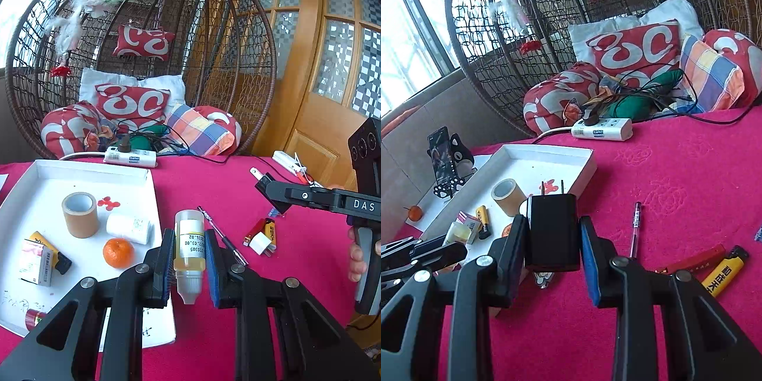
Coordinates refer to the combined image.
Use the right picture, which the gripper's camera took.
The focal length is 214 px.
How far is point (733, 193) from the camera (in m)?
0.20
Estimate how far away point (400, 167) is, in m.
0.54
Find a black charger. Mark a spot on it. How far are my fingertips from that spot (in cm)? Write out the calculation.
Where the fingertips would meet: pixel (554, 223), depth: about 12.9 cm
Black charger: pixel (553, 231), depth: about 11.2 cm
Ahead = object depth - fingertip depth = 11.2 - 12.9 = -1.7 cm
Right of the fingertips: about -0.1 cm
Down from the fingertips: about -0.1 cm
Total distance = sqrt(ahead^2 + right^2 + down^2) = sqrt((-1.7)^2 + (-0.1)^2 + (-0.1)^2) = 1.7 cm
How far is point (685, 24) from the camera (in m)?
0.55
